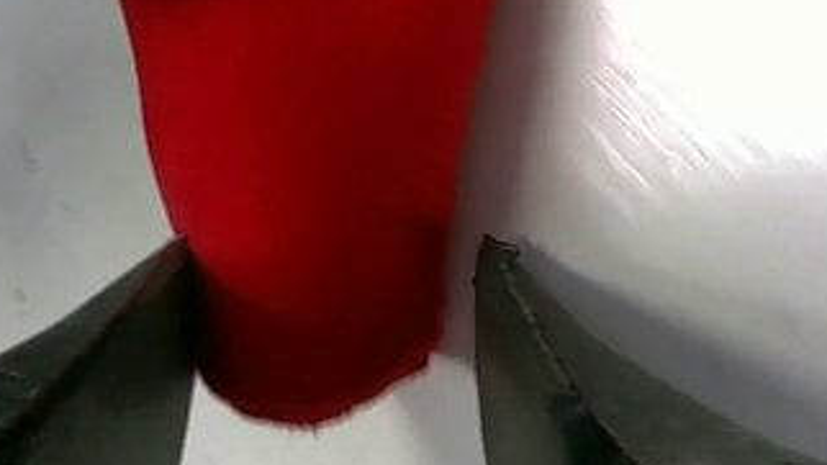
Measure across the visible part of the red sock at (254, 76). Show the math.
Real span ≈ 4.6 cm
Edge pixels: (136, 54), (469, 118)
Apparent span = √((469 - 136)² + (118 - 54)²) = 339 px
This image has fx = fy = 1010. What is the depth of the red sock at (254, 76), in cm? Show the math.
Depth = focal length · real span / apparent span = 1010 · 4.6 / 339 = 13.7 cm
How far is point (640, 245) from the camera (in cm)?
13.1
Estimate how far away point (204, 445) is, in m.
0.214
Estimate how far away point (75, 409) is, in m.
0.089
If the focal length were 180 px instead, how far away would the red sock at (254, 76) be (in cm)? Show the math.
Depth = focal length · real span / apparent span = 180 · 4.6 / 339 = 2.4 cm
